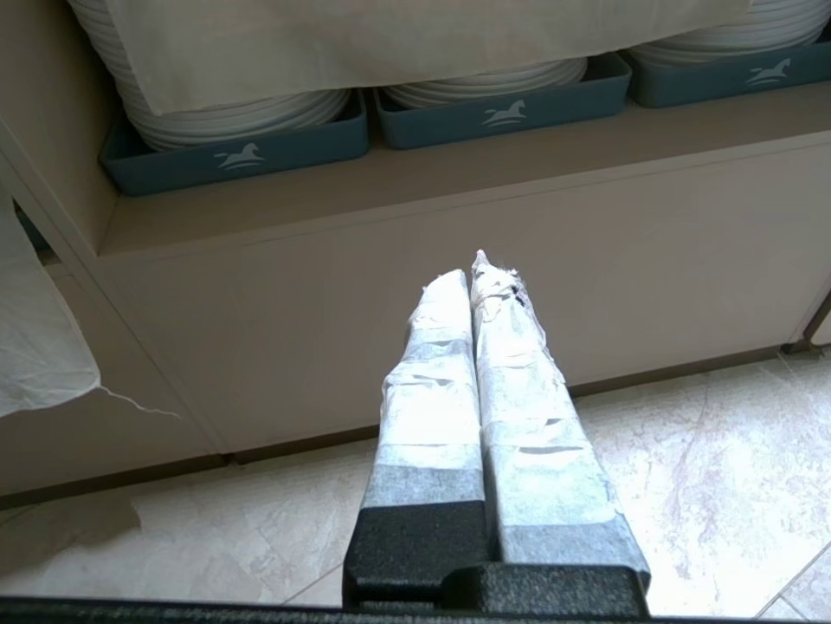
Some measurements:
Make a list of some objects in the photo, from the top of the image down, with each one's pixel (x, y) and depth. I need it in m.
- beige cloth: [183, 55], 0.466 m
- blue plastic tray: [602, 92], 0.548 m
- blue plastic tray: [137, 169], 0.532 m

